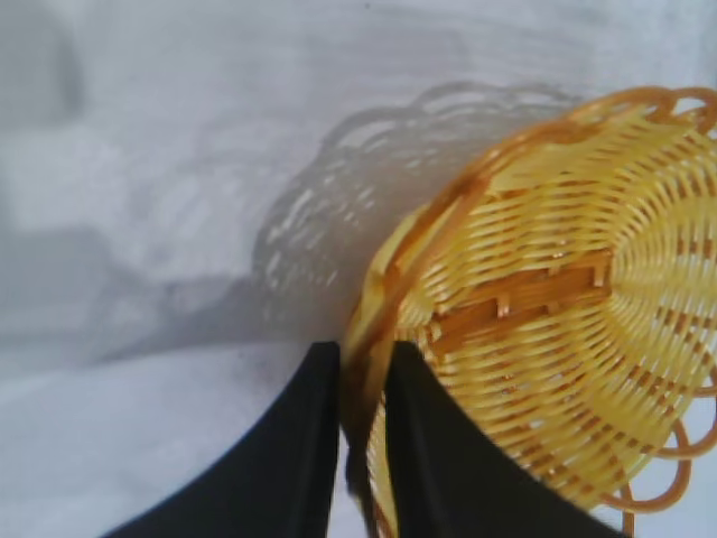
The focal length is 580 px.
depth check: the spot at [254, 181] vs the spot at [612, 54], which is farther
the spot at [612, 54]
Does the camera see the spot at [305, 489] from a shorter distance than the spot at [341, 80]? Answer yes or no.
yes
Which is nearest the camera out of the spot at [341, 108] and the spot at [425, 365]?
the spot at [425, 365]
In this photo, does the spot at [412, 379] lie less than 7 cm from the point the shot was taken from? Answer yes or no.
no
